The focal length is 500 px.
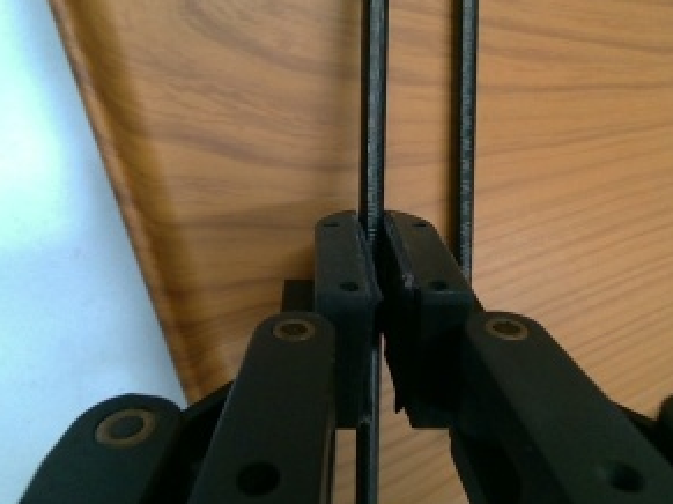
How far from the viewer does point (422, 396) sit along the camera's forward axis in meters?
0.081

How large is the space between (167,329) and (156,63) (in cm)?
5.3

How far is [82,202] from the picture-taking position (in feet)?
0.330

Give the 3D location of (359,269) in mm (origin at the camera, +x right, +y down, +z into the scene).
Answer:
(4, 3, 82)

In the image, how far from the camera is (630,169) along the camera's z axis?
138mm

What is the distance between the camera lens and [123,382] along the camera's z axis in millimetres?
105

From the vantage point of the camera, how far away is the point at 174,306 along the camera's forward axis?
0.333 ft

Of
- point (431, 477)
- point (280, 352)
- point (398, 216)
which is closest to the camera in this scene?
point (280, 352)

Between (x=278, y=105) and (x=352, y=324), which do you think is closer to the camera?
(x=352, y=324)

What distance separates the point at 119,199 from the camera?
9.1 cm

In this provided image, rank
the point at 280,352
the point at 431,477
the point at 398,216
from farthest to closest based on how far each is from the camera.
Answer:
the point at 431,477 → the point at 398,216 → the point at 280,352

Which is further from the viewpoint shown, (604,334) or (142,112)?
(604,334)

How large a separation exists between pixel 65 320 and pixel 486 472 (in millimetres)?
84

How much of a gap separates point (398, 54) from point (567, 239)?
6.5cm

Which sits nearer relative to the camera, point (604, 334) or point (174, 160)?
point (174, 160)

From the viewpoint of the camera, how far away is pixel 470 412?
0.241 ft

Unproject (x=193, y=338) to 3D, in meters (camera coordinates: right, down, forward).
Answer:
(-0.030, 0.018, 0.105)

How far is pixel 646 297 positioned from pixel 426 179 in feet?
0.253

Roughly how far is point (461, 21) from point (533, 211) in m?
0.050

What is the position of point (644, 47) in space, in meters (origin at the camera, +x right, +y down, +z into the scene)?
(0.085, -0.056, 0.137)

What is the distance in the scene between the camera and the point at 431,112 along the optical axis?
0.119 meters

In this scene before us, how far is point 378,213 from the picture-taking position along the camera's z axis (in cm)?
10.0

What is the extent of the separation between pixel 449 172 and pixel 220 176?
0.054m
